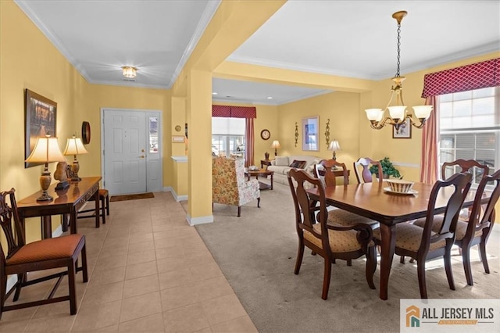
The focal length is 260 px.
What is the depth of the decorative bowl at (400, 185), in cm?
266.6
